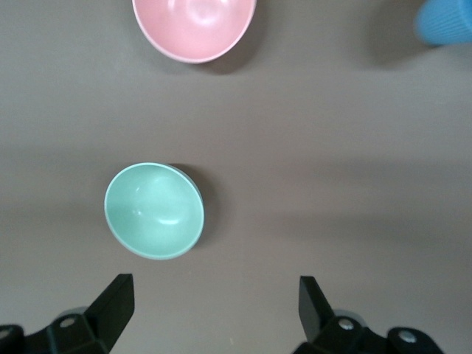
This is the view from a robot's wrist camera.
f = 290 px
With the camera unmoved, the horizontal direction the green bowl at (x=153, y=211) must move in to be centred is right.
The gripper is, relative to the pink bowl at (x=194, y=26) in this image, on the right.
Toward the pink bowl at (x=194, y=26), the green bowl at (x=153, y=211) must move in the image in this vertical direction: up.
